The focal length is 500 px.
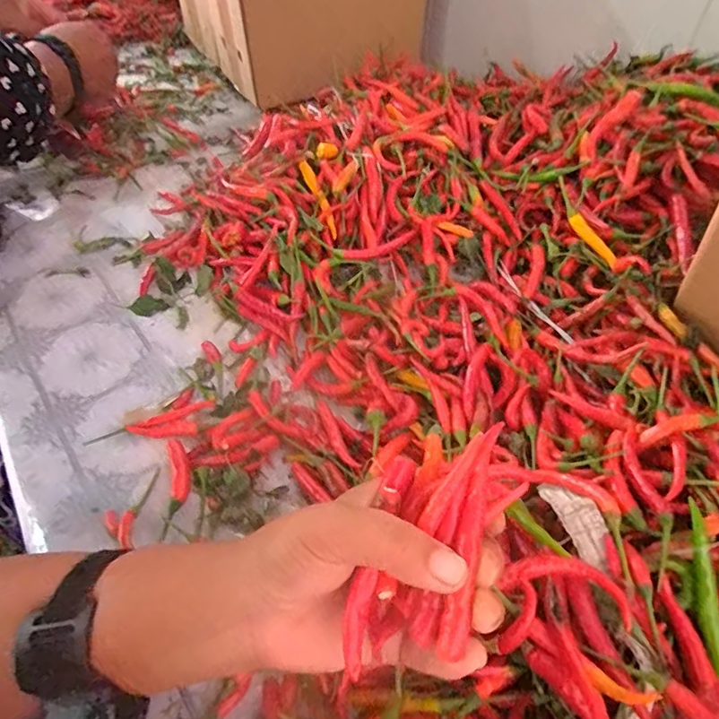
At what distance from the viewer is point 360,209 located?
1.593 ft

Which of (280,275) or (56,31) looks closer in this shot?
(280,275)

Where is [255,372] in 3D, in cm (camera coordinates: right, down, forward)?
(-8.5, 1.1, 40.8)

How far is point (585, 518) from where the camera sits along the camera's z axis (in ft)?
0.872

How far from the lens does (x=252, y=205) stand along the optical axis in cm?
48.8

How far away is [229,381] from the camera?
0.405 meters

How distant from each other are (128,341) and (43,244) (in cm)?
17.1

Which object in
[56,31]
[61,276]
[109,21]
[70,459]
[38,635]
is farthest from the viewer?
[109,21]

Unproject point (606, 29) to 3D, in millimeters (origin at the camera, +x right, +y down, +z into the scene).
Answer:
(292, -391, 590)

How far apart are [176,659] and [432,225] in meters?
0.383

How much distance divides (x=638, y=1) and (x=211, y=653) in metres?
0.719

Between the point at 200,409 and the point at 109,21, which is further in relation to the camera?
the point at 109,21

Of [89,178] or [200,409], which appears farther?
[89,178]

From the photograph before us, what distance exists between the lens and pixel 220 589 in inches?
8.55

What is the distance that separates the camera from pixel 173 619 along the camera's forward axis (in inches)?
8.83

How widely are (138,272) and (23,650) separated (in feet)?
1.114

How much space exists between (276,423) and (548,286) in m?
0.258

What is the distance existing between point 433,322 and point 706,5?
1.406 ft

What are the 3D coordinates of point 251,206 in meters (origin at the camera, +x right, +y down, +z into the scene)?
(-0.106, -0.150, 0.488)

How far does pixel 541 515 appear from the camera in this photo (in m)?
0.297

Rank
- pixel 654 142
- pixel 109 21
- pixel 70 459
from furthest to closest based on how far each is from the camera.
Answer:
pixel 109 21 → pixel 654 142 → pixel 70 459

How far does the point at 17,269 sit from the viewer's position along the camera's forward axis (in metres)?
0.478

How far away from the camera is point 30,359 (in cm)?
40.9
